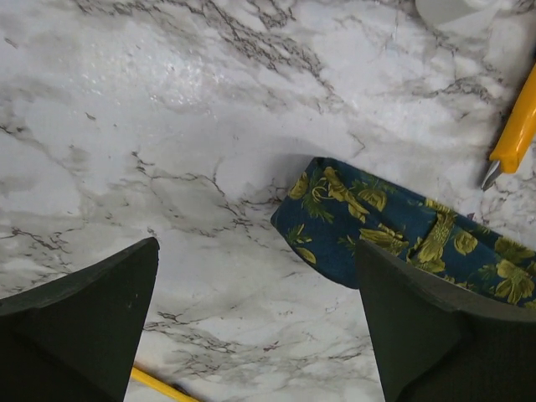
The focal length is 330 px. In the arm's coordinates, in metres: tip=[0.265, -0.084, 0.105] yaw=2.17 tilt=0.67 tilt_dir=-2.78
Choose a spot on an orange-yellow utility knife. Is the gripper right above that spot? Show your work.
Orange-yellow utility knife: at (508, 152)
Going straight down, the gripper lands at: (238, 203)
Error right in the picture ≈ 0.199 m
Error up in the picture ≈ 0.035 m
Picture right, in the arm's axes = (cos(yaw), sin(yaw)) = (cos(2.17), sin(2.17)) = (-0.564, 0.826)
Picture up, in the arm's axes = (-sin(yaw), cos(yaw)) = (-0.826, -0.564)
Move = error right × picture right + error up × picture up = 0.199 × (-0.564, 0.826) + 0.035 × (-0.826, -0.564) = (-0.141, 0.145) m
Goal = tip + move = (0.265, -0.084) + (-0.141, 0.145) = (0.124, 0.061) m
Length of the move = √((-0.141)² + 0.145²) = 0.202 m
Lined up (within 0.02 m)? 0.202 ≥ 0.02, so no
